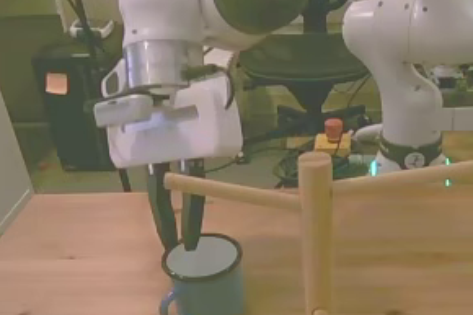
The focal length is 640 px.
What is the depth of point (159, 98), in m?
0.683
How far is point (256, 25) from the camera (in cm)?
64.8
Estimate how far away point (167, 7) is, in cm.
66.9
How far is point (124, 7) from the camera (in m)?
0.677
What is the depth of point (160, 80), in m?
0.670
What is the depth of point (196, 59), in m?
0.692
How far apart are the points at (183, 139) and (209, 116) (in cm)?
4.8
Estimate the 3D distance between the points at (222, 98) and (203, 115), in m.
0.026
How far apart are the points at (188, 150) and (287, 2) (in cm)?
18.2
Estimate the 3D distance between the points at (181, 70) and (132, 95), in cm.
7.7
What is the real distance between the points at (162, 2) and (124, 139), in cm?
16.4
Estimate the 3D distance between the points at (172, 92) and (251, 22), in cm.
11.4
